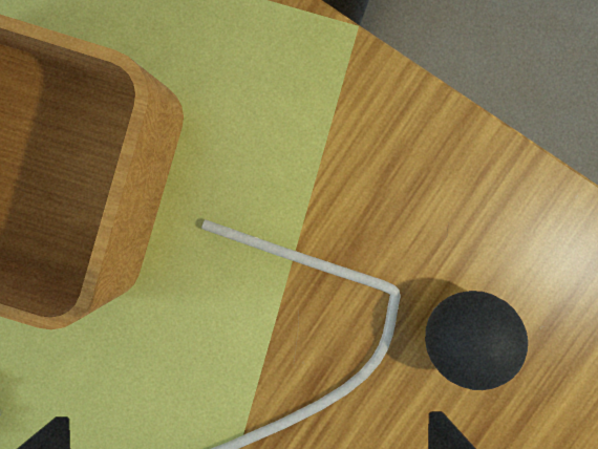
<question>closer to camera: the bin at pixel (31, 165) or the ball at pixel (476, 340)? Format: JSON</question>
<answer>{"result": "ball"}</answer>
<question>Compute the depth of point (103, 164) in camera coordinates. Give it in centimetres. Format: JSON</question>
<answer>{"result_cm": 33.2}</answer>
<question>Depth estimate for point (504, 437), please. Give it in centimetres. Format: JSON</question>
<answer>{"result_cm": 34.8}</answer>
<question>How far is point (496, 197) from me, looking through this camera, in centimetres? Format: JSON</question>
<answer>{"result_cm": 33.8}</answer>
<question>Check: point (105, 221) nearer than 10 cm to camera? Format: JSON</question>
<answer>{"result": false}</answer>
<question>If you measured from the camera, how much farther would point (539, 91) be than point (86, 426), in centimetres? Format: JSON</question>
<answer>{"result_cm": 48.8}</answer>
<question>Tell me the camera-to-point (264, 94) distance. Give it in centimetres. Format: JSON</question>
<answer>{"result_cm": 33.3}</answer>
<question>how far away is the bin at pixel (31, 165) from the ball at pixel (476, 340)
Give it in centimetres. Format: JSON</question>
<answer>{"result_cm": 28.9}</answer>
